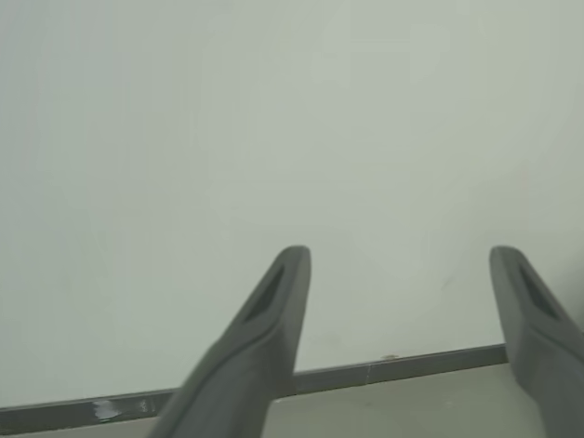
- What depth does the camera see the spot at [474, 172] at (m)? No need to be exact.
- 0.51 meters
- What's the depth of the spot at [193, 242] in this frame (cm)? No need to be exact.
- 53 centimeters
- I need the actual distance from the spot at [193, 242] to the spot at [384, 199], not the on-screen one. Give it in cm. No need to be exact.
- 21 centimeters
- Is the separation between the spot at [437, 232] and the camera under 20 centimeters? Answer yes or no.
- no
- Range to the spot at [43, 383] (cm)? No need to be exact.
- 62 centimeters
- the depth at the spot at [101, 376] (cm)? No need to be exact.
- 62 centimeters
